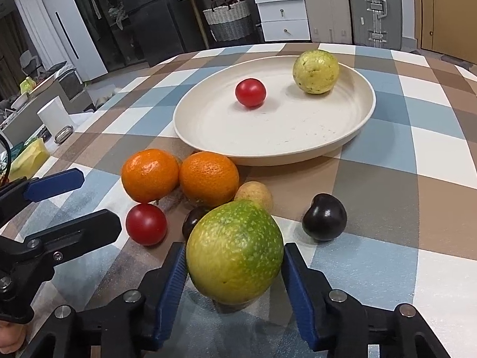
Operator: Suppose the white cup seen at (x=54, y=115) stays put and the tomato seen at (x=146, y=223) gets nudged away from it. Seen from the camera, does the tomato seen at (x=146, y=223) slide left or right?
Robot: right
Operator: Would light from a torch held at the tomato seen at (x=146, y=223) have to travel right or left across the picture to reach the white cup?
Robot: left
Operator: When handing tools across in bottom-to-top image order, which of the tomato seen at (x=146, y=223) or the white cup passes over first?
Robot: the tomato
